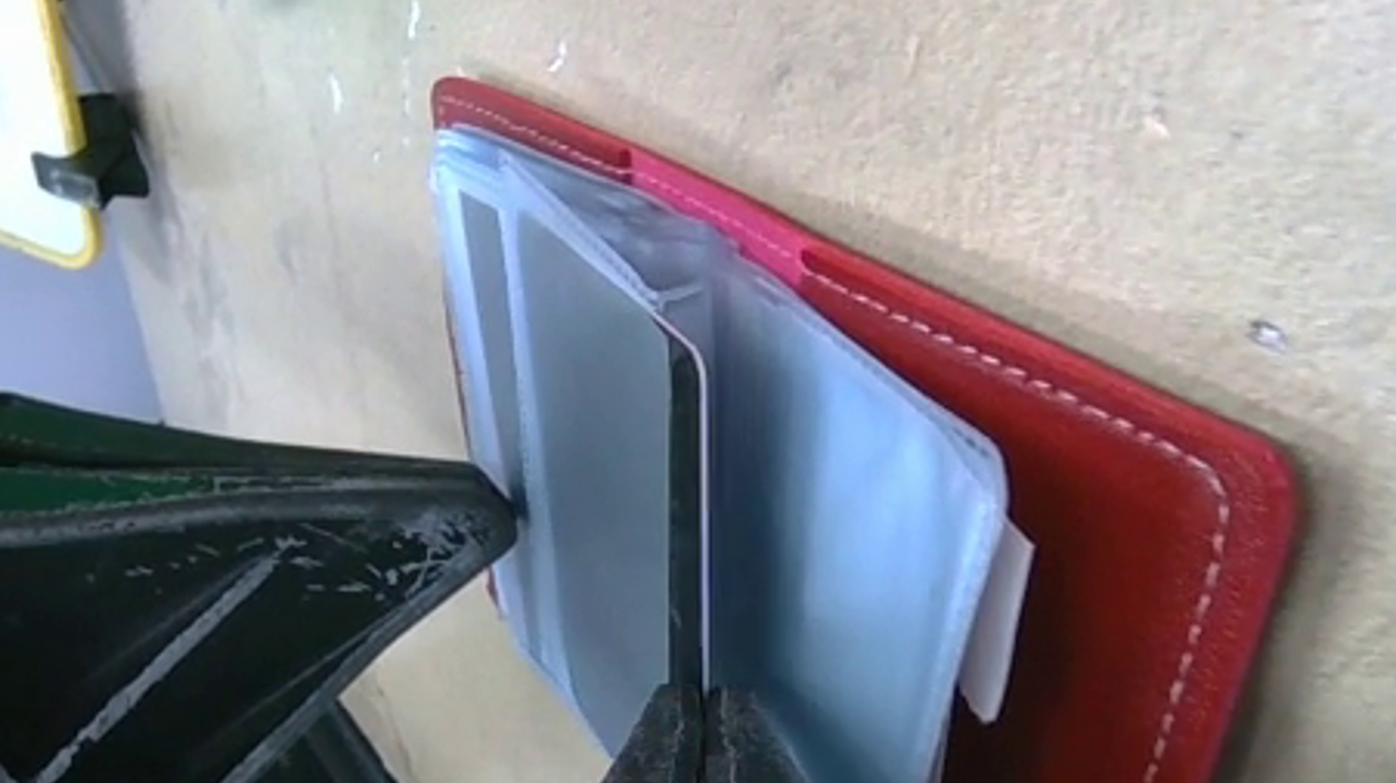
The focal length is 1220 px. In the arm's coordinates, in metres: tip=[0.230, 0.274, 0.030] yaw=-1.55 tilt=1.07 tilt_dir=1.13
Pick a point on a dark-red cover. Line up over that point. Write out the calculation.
Dark-red cover: at (1159, 506)
Where the gripper would land: (830, 662)
Gap right in the image: about 0.049 m
Gap up in the image: about 0.042 m
Image right, in the arm's axes = (cos(yaw), sin(yaw)) = (cos(-1.55), sin(-1.55)) = (0.021, -1.000)
Image up, in the arm's axes = (-sin(yaw), cos(yaw)) = (1.000, 0.021)
Move = gap right * image right + gap up * image up = 0.049 * (0.021, -1.000) + 0.042 * (1.000, 0.021) = (0.043, -0.048) m
New position = tip + move = (0.230, 0.274) + (0.043, -0.048) = (0.273, 0.226) m
Distance to move = sqrt(0.043^2 + (-0.048)^2) = 0.064 m
Already lined up (within 0.02 m)? 0.064 >= 0.02, so no
